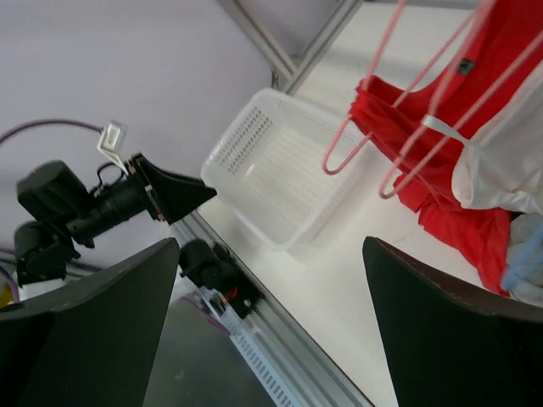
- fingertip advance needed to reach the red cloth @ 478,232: 19.3cm
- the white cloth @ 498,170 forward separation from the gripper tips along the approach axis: 18.3cm
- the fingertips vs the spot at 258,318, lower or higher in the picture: higher
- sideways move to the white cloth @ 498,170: 25.3cm right
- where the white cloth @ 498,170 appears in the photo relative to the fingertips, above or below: above
